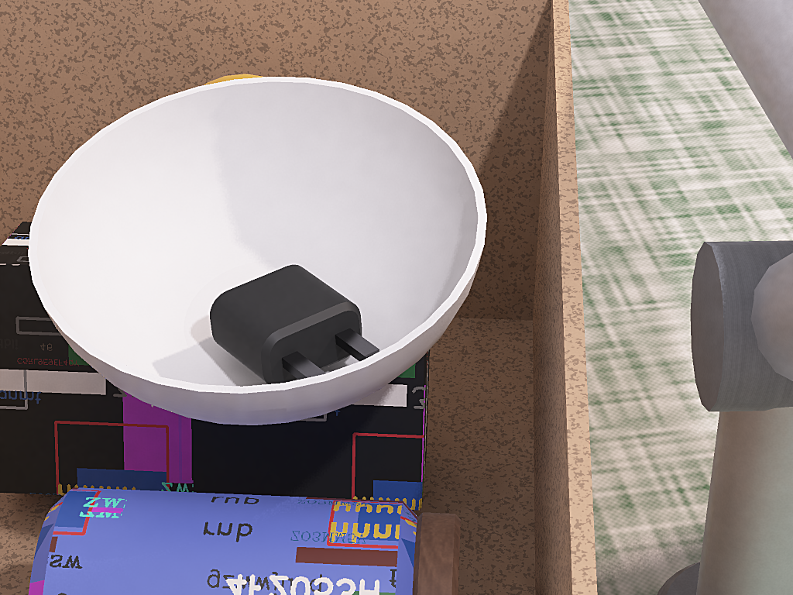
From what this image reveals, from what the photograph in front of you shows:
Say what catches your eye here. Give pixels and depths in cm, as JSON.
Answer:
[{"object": "bowl", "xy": [248, 217], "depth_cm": 74.1}]

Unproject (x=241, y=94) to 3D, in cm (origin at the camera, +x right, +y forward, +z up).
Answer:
(-5.8, 73.1, 7.6)

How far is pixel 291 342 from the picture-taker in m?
0.665

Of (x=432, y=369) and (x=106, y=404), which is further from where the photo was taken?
(x=432, y=369)

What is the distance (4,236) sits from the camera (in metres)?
0.888

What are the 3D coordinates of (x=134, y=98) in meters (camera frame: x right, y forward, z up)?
(-0.114, 0.844, 0.086)

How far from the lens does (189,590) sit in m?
0.625

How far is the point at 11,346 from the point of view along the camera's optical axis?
29.41 inches

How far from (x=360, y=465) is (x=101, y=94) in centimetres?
21.1

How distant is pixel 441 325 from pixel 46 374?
18.4 centimetres

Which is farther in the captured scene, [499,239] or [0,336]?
[499,239]

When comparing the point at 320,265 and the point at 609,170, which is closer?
the point at 320,265

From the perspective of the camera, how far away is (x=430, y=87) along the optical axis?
0.834 meters

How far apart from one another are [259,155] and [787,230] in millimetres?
339

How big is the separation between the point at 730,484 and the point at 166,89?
32.6cm

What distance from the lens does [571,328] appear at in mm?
599

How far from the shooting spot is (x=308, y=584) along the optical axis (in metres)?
0.625

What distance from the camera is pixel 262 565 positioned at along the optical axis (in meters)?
0.629
